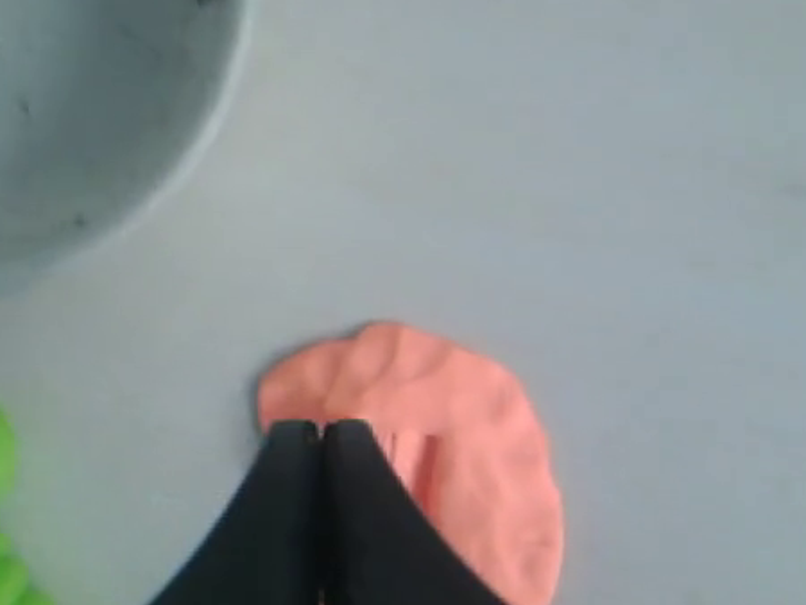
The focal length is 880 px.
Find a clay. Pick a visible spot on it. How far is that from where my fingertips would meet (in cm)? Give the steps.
Where the fingertips would meet: pixel (324, 488), depth ≈ 12.0 cm
Clay: pixel (461, 435), depth ≈ 20.4 cm
Forward = object depth - fingertip depth = 20.4 - 12.0 = 8.4 cm
Right of the fingertips ≈ 3.3 cm
Down from the fingertips ≈ 1.1 cm
Straight-line distance = √(forward² + right² + down²) = √(8.4² + 3.3² + 1.1²) = 9.1 cm
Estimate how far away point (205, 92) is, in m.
0.175
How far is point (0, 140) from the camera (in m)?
0.228
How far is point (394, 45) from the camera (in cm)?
22.2
